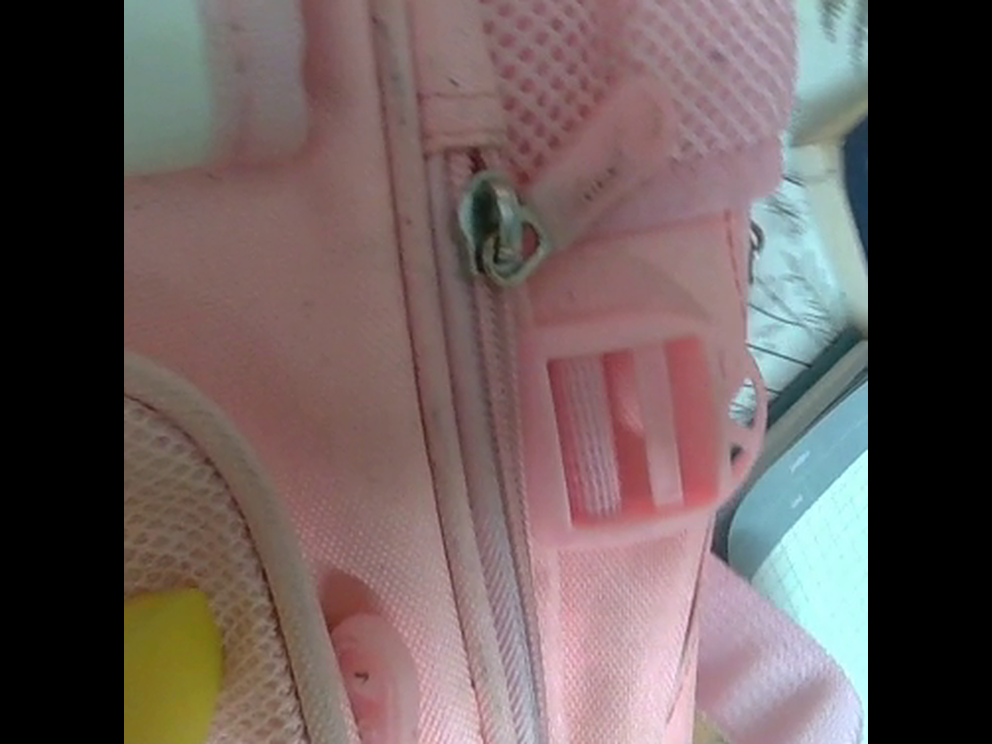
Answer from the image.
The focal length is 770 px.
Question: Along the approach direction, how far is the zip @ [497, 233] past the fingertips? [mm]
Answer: The axial distance from the jaws to the zip @ [497, 233] is 25 millimeters.

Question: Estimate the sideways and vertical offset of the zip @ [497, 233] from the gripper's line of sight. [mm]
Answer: The horizontal and vertical correction to target the zip @ [497, 233] is 8 millimeters to the left and 41 millimeters up.

